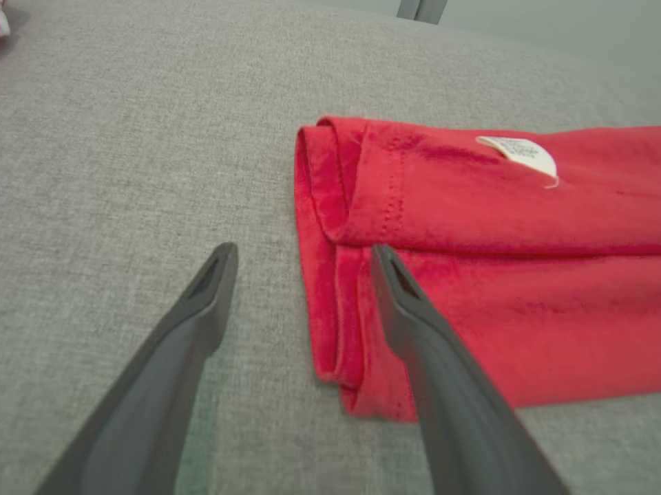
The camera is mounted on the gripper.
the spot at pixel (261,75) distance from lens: 18.3 centimetres.
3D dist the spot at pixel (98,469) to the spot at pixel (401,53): 26.4 centimetres.
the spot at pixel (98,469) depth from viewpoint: 4.8 centimetres.
